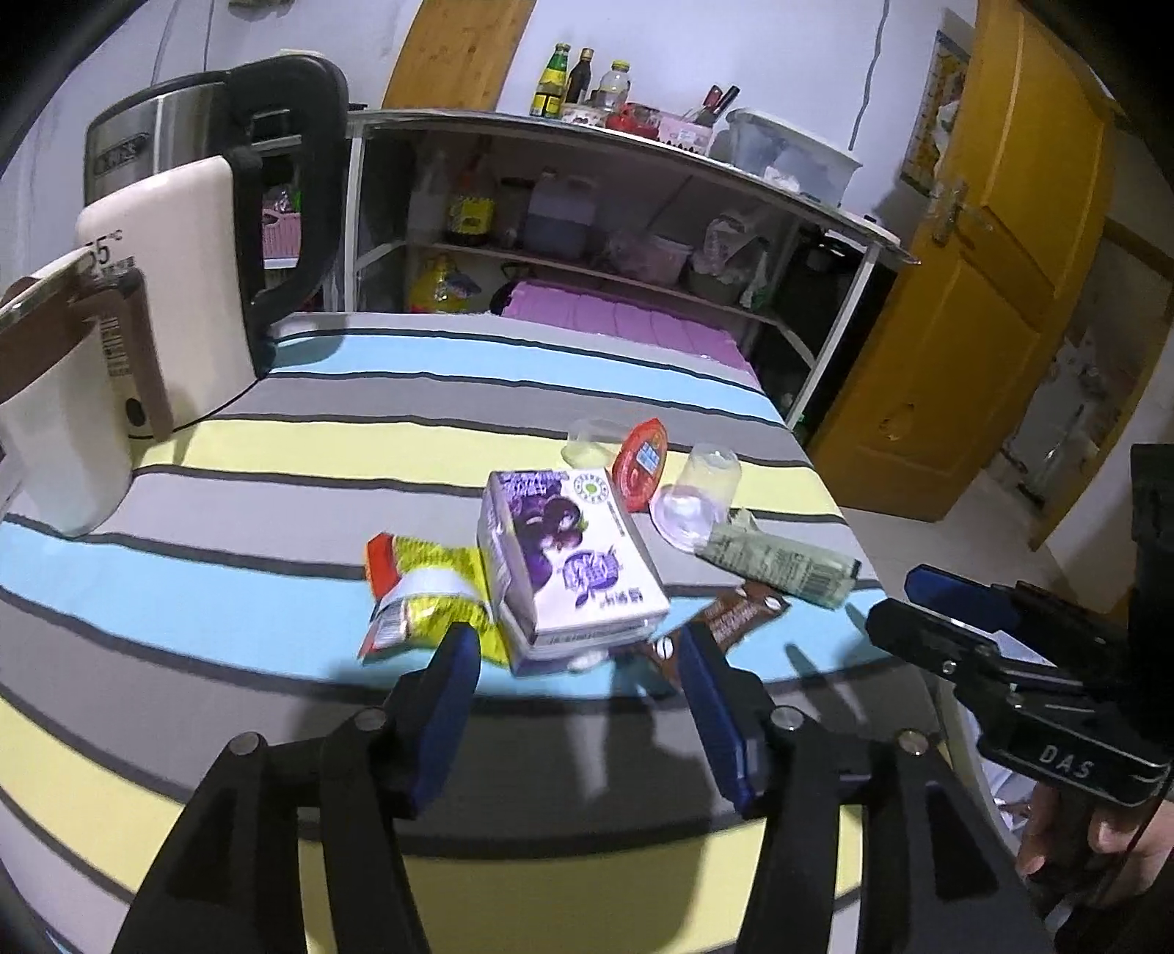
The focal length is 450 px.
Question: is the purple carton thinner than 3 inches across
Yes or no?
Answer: Yes.

